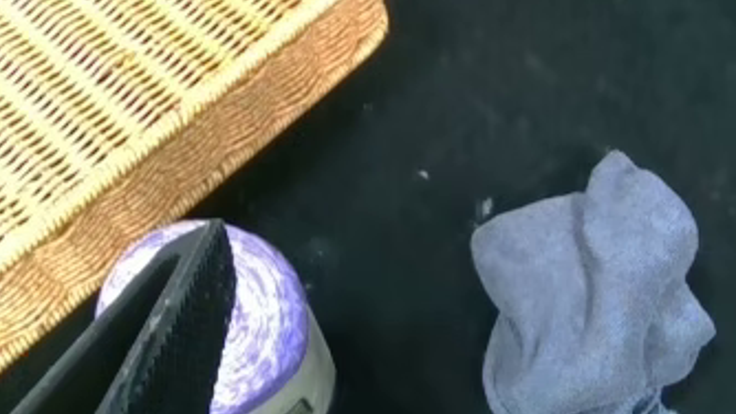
nearer to lens (pixel (20, 382) / pixel (131, 335))	Pixel (131, 335).
nearer to lens (pixel (653, 309) / pixel (470, 309))	Pixel (653, 309).
nearer to lens (pixel (274, 304) / pixel (172, 181))	Pixel (274, 304).
camera range to pixel (525, 113)	37 centimeters.
